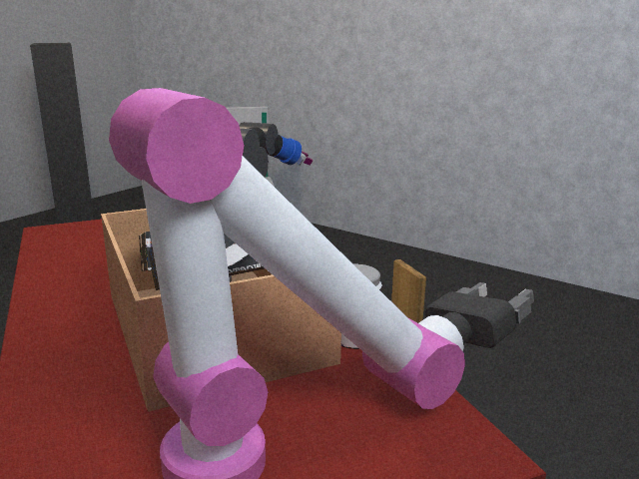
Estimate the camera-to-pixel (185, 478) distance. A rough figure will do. around 0.64 m
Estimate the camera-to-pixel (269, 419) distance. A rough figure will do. around 0.78 m
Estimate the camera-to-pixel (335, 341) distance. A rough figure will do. around 0.90 m
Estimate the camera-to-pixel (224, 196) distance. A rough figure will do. around 0.56 m
